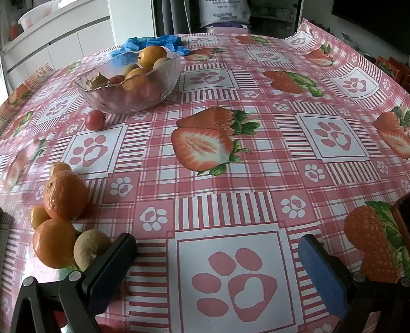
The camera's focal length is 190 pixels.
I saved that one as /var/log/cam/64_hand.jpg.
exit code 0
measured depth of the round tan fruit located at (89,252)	9 centimetres
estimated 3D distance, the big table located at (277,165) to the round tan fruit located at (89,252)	15 centimetres
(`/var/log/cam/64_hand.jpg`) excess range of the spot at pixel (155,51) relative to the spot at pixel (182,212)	8 centimetres
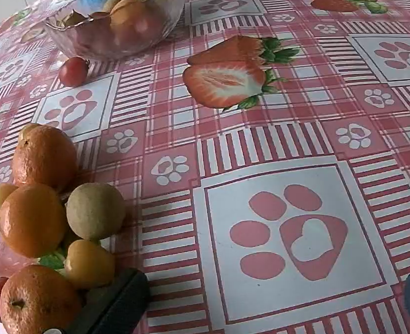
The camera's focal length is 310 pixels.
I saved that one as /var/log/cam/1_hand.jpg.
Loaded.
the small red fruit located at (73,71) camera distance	22 centimetres
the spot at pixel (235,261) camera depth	12 centimetres
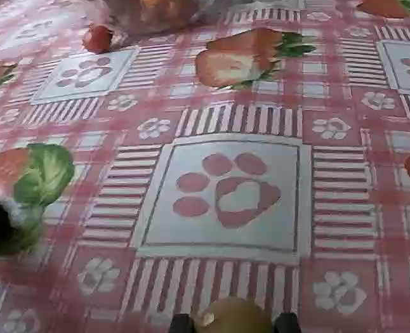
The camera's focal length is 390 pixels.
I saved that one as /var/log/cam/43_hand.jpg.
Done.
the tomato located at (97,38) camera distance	30 centimetres
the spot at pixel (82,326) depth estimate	14 centimetres
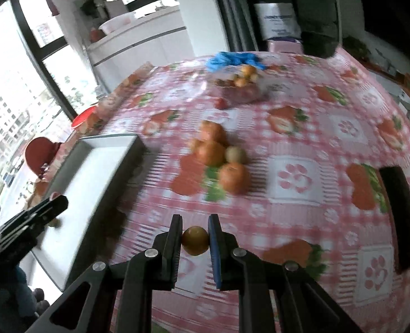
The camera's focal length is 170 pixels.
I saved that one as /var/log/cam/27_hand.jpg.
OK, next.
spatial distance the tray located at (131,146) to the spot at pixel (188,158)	10 centimetres
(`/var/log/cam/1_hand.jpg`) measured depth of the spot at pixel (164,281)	12 centimetres
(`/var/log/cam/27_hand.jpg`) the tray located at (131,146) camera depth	27 centimetres
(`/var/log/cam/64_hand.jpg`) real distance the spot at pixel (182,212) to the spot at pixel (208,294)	6 centimetres
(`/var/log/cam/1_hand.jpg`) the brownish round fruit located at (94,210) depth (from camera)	12 centimetres
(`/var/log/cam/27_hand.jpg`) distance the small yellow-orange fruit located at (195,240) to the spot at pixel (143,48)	169 centimetres
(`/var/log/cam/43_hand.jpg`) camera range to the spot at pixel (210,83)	24 centimetres
